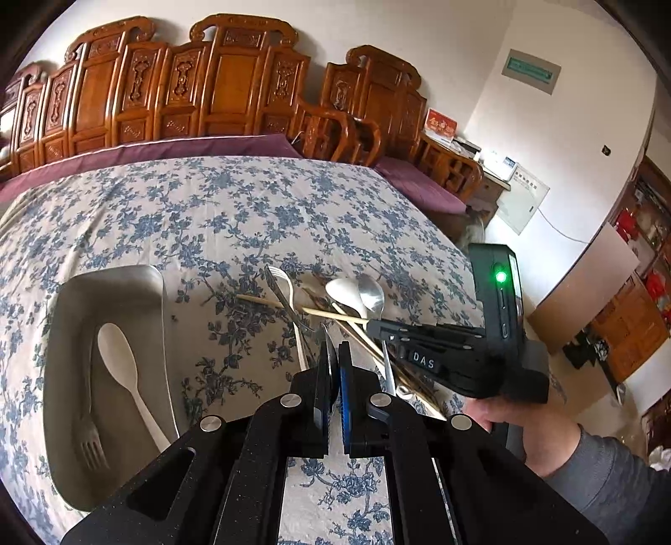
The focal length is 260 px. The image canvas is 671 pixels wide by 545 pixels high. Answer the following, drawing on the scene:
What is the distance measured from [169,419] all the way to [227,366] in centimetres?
7.7

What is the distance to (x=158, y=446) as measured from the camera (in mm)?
139

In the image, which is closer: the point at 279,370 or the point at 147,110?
the point at 279,370

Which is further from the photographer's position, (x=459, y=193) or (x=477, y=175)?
(x=459, y=193)

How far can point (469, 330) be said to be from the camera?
0.727 ft

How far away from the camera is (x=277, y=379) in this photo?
22.3 centimetres

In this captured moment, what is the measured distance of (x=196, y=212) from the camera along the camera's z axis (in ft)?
1.164

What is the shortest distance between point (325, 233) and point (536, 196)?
1.684 metres

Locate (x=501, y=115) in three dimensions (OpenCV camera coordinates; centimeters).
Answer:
(124.6, -127.3, 130.8)

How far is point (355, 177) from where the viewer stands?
647 mm

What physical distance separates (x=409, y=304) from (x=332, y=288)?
0.119 m

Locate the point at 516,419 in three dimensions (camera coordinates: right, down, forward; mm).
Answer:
(133, 99, 135)

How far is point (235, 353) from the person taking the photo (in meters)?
0.228

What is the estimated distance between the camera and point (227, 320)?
0.249 m

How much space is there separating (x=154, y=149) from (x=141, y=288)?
916mm

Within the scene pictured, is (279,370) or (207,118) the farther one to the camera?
(207,118)

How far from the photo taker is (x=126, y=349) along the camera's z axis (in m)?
0.166

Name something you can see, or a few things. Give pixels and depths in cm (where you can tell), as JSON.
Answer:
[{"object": "metal fork", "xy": [282, 297], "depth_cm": 28.0}, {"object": "small fork", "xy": [90, 443]}, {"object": "pale spoon", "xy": [120, 361], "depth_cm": 15.9}, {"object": "tray", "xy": [62, 334]}]
